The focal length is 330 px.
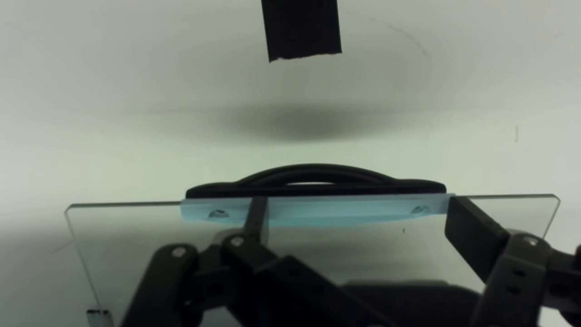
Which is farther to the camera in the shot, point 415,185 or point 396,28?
point 396,28

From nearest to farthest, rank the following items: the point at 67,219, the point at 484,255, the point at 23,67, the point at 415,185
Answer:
1. the point at 484,255
2. the point at 415,185
3. the point at 23,67
4. the point at 67,219

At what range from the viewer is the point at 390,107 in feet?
0.788

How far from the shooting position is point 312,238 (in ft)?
0.846

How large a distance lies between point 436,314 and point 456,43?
0.684ft

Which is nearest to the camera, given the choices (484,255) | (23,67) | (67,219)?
(484,255)

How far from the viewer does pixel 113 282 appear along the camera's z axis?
0.833 feet

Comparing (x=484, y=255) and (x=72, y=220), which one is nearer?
(x=484, y=255)

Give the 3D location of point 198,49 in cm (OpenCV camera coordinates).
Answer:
(-6.3, -7.7, 22.4)

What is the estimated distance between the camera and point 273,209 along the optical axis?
16.1 centimetres

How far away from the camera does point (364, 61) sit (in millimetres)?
232

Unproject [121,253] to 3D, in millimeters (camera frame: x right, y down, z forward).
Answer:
(-128, 67, 249)

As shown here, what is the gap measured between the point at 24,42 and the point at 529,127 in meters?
0.358

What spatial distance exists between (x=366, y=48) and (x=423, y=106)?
0.059m

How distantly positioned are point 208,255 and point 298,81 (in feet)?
0.496

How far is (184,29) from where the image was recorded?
0.724ft

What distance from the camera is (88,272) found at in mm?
251

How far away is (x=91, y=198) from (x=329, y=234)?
0.177 meters

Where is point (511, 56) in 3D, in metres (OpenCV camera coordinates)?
(0.156, -0.077, 0.238)

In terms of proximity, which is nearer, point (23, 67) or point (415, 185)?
point (415, 185)

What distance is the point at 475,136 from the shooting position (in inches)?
9.82

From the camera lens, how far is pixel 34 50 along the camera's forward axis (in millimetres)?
218

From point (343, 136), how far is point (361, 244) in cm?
8.8
